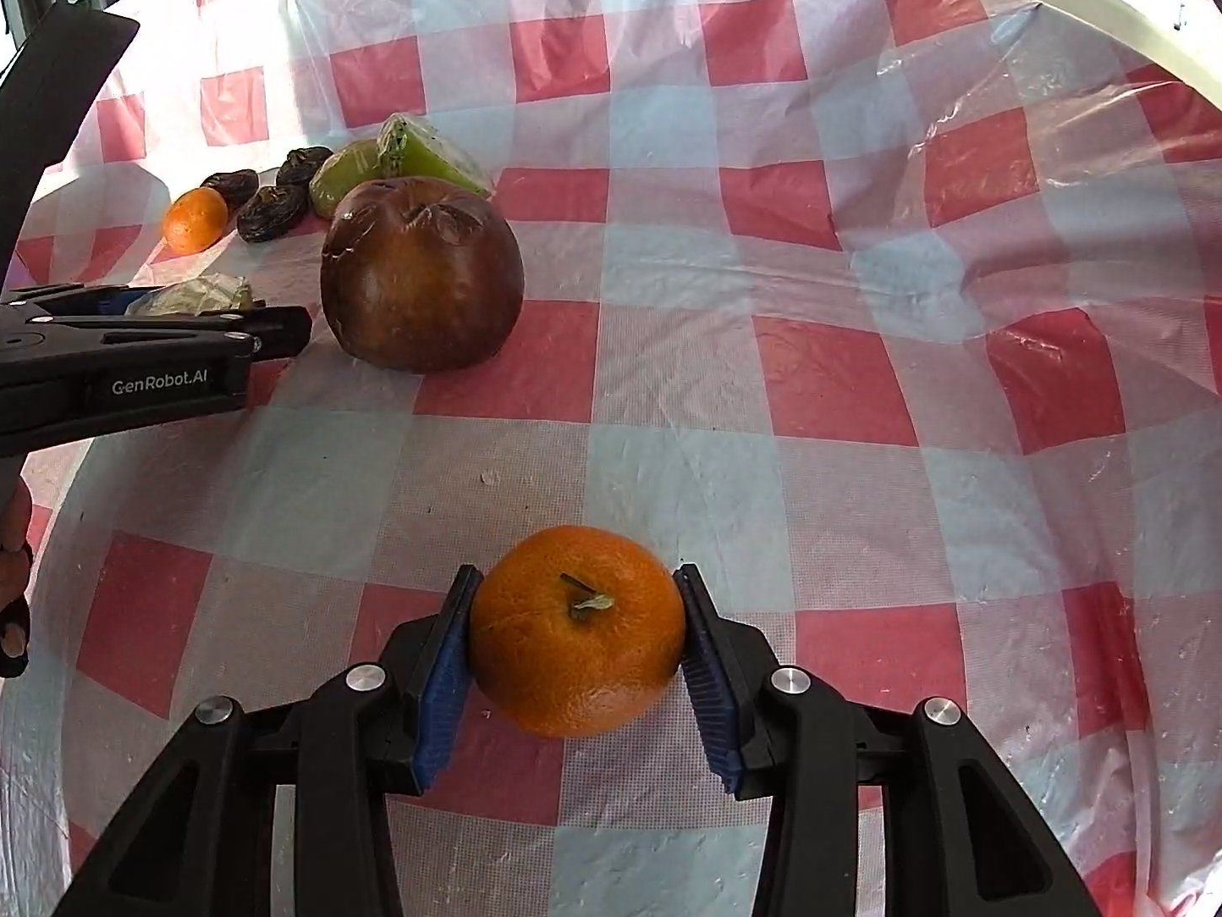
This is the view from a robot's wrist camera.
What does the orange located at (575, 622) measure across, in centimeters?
Approximately 4 cm.

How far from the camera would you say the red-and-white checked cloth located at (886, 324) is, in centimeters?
Approximately 18 cm.

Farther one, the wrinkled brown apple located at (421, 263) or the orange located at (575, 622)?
The wrinkled brown apple.

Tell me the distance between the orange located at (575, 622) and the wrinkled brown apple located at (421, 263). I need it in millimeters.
Approximately 97 mm.

